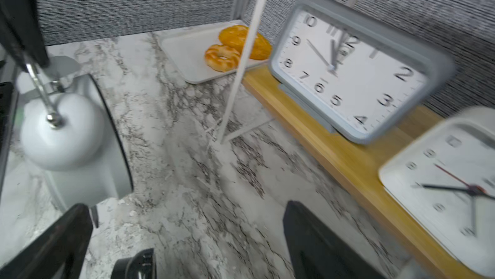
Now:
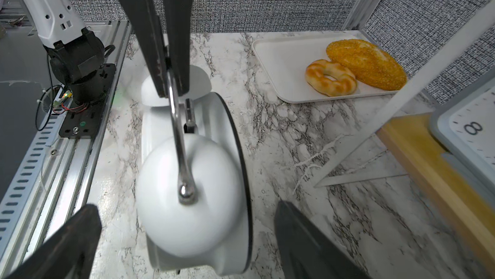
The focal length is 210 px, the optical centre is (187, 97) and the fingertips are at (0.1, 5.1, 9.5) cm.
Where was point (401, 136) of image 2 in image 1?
[255, 80]
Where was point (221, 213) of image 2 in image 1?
[83, 129]
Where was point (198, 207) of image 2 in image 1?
[66, 128]
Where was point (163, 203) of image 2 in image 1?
[42, 135]
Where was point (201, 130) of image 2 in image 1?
[68, 90]
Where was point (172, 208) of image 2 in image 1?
[48, 135]
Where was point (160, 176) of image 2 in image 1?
[37, 121]
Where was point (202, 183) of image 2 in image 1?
[67, 115]
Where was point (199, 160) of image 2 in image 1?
[64, 103]
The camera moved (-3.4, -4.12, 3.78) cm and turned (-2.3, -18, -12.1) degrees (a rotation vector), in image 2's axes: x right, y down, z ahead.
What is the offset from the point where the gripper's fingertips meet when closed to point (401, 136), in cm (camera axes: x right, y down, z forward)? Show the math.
Match in image 1: (255, 80)
Lens distortion: small
Without the rotation = (255, 80) rotated by (2.3, 18, 12.1) degrees = (343, 93)
Shift in x = 343 − 401 = -58 px
Pixels from centre = 343 − 187 = 156 px
Depth = (focal length × move right − pixels from centre × move ahead) / shift = (210 × (-3.4) − 156 × 3.78) / (-58) = (-714 − 589.68) / (-58) = -1303.68 / (-58) = 22.5 cm
Right of the camera ≈ 23.0 cm
Down from the camera ≈ 4.0 cm
From the fingertips = (right, down, depth) − fingertips = (23.0, 4.0, 22.5) − (0.1, 5.1, 9.5) = (22.9, -1.1, 13.0) cm
Between the fingers? no
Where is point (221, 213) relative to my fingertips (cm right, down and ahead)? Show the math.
Match in image 1: (83, 129)
Lens distortion: small
Without the rotation = (83, 129) rotated by (2.3, 18, 12.1) degrees = (153, 104)
Shift in y = 104 − 213 = -109 px
Pixels from centre = 104 − 97 = 7 px
Depth = (focal length × move down − pixels from centre × move ahead) / shift = (210 × (-4.12) − 7 × 3.78) / (-109) = (-865.2 − 26.46) / (-109) = -891.66 / (-109) = 8.2 cm
Right of the camera ≈ 1.3 cm
Down from the camera ≈ 4.2 cm
From the fingertips = (right, down, depth) − fingertips = (1.3, 4.2, 8.2) − (0.1, 5.1, 9.5) = (1.2, -0.9, -1.3) cm
Between the fingers? maybe
